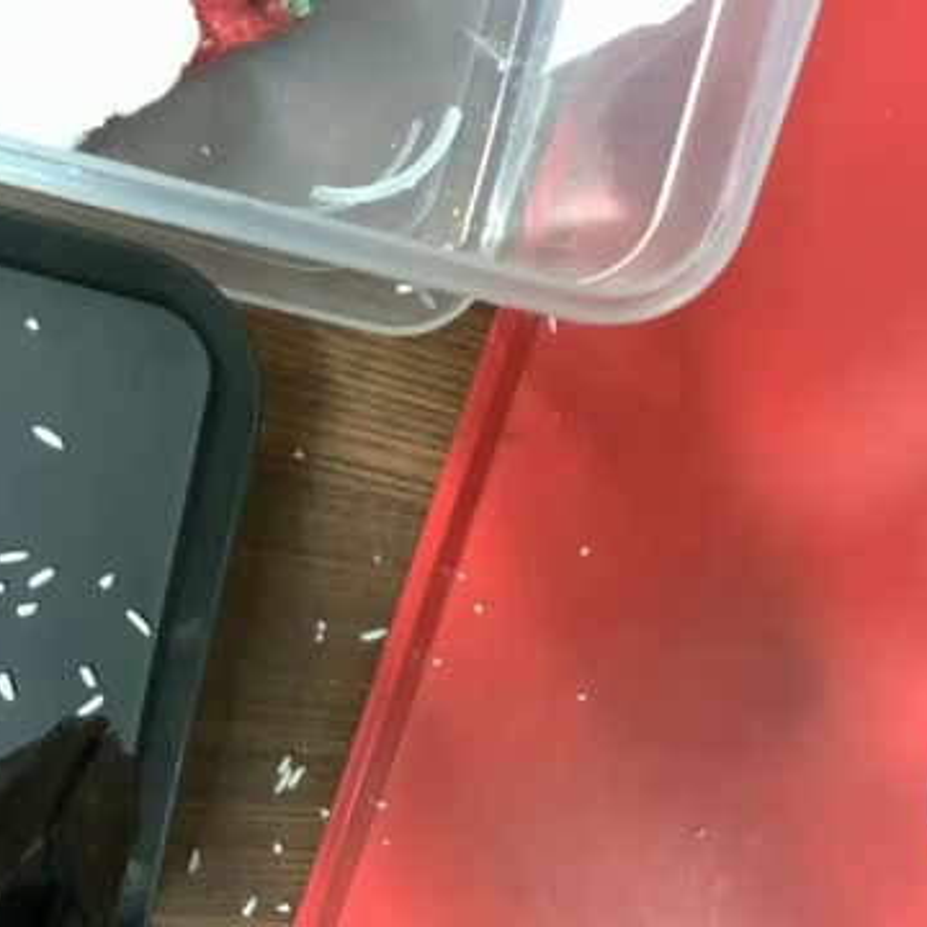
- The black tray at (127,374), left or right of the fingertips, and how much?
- 88 millimeters to the left
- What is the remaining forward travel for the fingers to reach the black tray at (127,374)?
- about 99 millimeters
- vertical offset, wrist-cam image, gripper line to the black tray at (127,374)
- 11 millimeters up
